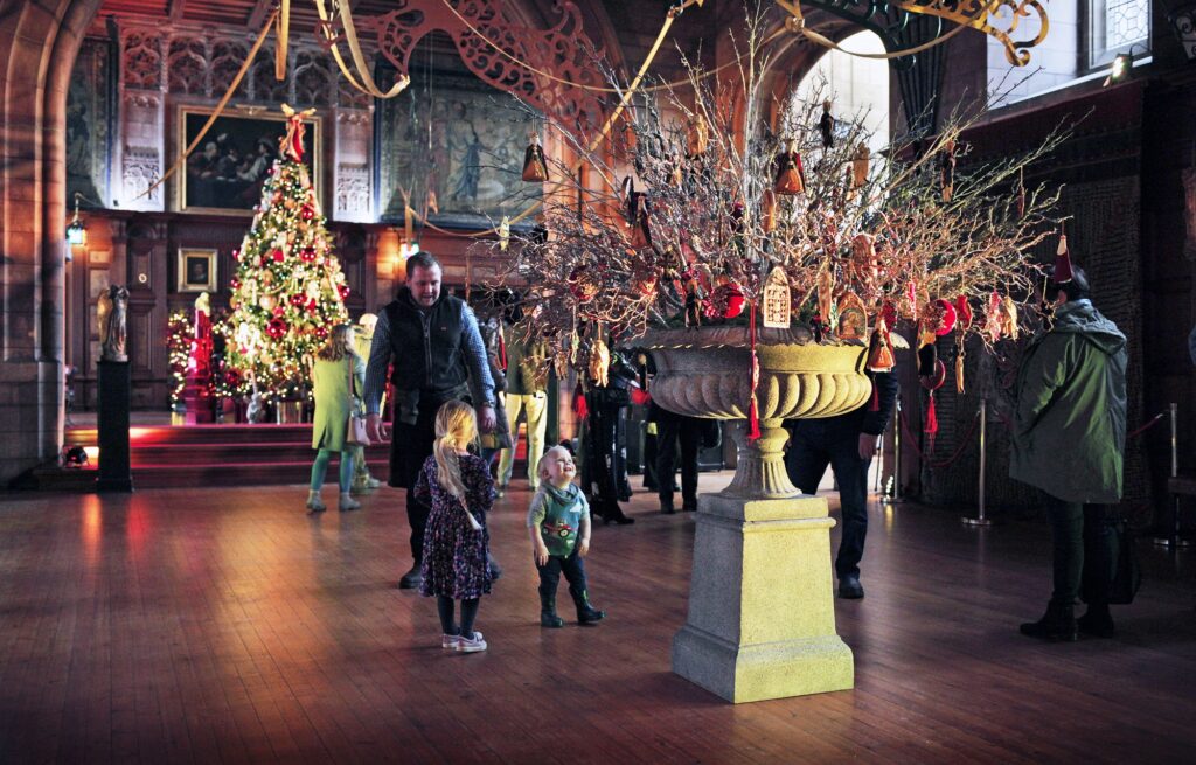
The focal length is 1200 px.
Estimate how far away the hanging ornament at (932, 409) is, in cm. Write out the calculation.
Opposite edges: (941, 359), (929, 446)
Real span: about 33.5 cm
Apparent span = sqrt((941 - 929)^2 + (446 - 359)^2) = 88 px
Depth = focal length * real span / apparent span = 1200 * 33.5 / 88 = 456.8 cm
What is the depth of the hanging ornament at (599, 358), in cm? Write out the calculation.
Opposite edges: (600, 335), (595, 386)
Real span: about 16.8 cm
Apparent span = sqrt((600 - 595)^2 + (386 - 335)^2) = 51 px
Depth = focal length * real span / apparent span = 1200 * 16.8 / 51 = 395.3 cm
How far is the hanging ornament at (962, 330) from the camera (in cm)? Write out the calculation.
Opposite edges: (963, 294), (963, 392)
Real span: about 32.7 cm
Apparent span = 392 - 294 = 98 px
Depth = focal length * real span / apparent span = 1200 * 32.7 / 98 = 400.4 cm
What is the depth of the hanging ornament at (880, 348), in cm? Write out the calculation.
Opposite edges: (884, 317), (873, 373)
Real span: about 17.5 cm
Apparent span = sqrt((884 - 873)^2 + (373 - 317)^2) = 57 px
Depth = focal length * real span / apparent span = 1200 * 17.5 / 57 = 368.4 cm
